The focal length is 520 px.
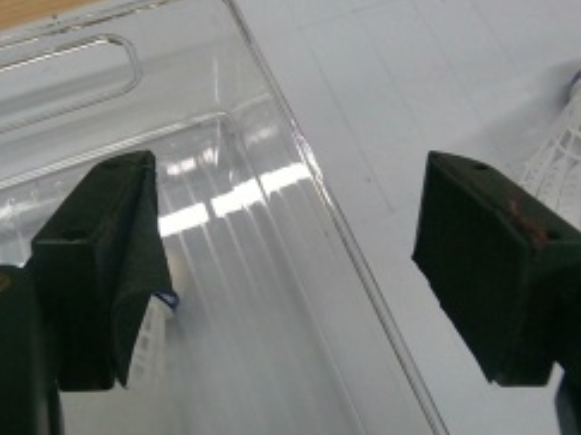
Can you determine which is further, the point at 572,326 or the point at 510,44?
the point at 510,44

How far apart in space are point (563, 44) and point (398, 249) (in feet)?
0.464

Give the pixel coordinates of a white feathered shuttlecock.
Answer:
[144, 345]

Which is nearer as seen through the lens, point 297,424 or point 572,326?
point 572,326

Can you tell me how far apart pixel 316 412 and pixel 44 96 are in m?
0.181

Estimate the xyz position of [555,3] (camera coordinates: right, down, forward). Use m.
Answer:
(0.136, -0.110, 0.273)

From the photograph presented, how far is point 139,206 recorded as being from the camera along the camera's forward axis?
9.7 centimetres

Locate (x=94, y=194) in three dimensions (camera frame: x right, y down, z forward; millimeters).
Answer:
(-35, -4, 90)

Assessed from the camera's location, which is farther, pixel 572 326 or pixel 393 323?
pixel 393 323

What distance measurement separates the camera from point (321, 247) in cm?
22.1

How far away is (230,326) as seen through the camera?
206 millimetres

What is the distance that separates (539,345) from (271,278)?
5.41 inches

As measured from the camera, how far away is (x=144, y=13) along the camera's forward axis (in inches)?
6.41

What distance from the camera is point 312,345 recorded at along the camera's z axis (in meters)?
0.207

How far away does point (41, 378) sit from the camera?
0.193 ft

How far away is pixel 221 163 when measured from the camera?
0.228 meters

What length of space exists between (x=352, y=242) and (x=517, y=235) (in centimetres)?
13.5

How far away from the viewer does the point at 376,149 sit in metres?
0.238
